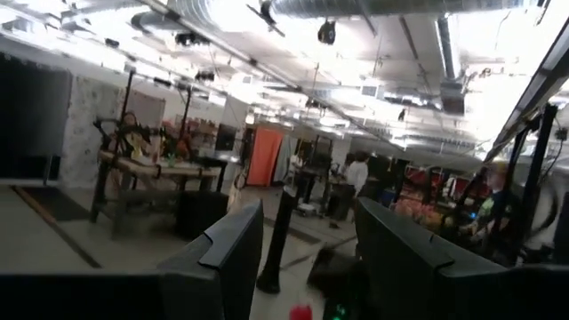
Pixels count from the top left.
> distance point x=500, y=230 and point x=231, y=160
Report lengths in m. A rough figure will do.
around 3.5 metres
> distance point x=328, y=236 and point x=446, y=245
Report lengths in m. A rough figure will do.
around 5.0 metres
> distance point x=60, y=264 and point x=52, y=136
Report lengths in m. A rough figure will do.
around 2.5 metres
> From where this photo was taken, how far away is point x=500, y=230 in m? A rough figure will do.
around 2.3 metres
